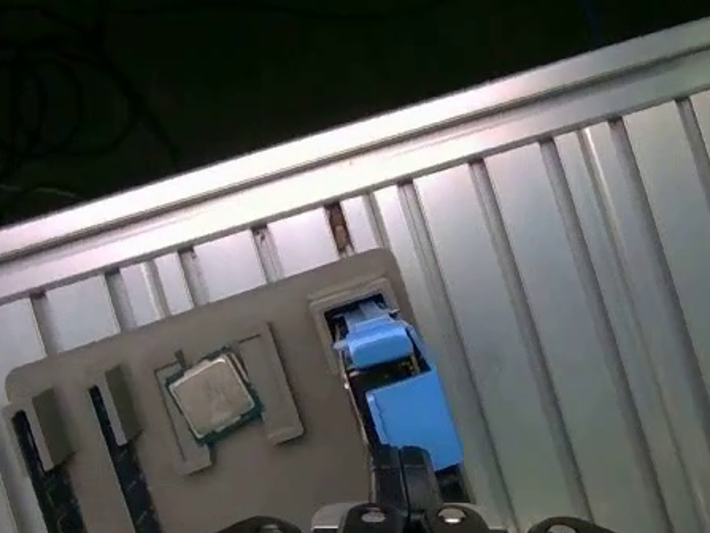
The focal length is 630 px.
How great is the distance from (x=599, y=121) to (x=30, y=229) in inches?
11.96

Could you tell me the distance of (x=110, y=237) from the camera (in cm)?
32.8

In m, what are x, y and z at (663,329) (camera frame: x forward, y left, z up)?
(0.335, -0.165, -0.033)

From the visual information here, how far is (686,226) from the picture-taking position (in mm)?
334

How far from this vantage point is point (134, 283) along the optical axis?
326 millimetres

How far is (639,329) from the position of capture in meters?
0.34

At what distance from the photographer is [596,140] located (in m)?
0.33

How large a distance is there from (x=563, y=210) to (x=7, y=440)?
1.028ft

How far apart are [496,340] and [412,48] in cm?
91.3

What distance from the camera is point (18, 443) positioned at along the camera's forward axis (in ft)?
0.96

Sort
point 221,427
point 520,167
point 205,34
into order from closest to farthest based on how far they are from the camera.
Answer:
point 221,427, point 520,167, point 205,34

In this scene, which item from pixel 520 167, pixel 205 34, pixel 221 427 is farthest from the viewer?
pixel 205 34

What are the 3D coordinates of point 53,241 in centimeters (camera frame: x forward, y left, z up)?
(32.4, 15.6, 1.3)

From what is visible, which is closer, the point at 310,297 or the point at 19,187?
the point at 310,297

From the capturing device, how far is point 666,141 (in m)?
0.33

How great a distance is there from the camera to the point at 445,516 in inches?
4.52

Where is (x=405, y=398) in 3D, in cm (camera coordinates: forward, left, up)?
(17.2, -1.4, -3.6)

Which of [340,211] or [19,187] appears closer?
[340,211]

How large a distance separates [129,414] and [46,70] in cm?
102.9

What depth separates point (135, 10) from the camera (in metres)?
1.12

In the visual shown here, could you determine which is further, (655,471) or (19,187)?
(19,187)

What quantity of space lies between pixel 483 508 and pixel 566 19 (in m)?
1.05

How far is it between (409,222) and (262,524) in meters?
0.24
